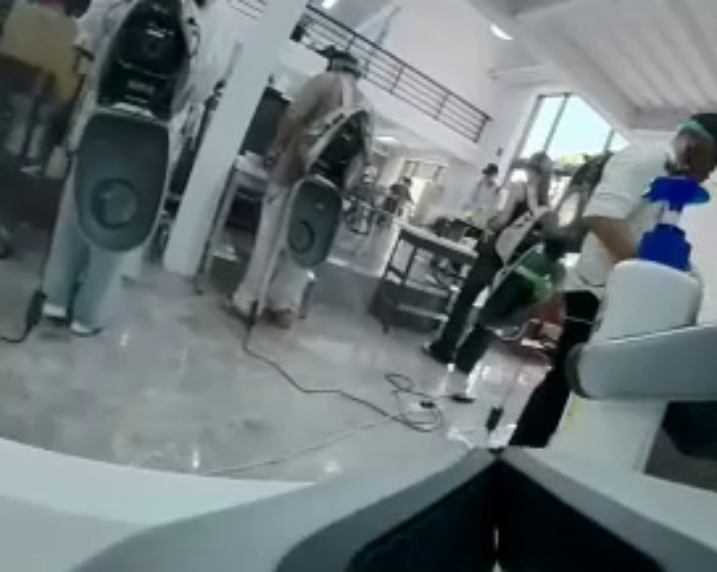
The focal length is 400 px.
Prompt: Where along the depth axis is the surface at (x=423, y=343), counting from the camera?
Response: approximately 117.6 in

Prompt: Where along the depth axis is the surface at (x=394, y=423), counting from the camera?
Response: approximately 71.4 in

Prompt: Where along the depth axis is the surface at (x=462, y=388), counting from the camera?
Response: approximately 94.5 in

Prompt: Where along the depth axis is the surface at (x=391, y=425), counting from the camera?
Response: approximately 70.4 in

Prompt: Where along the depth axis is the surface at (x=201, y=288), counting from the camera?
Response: approximately 99.1 in

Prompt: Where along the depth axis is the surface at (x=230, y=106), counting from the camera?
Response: approximately 94.9 in

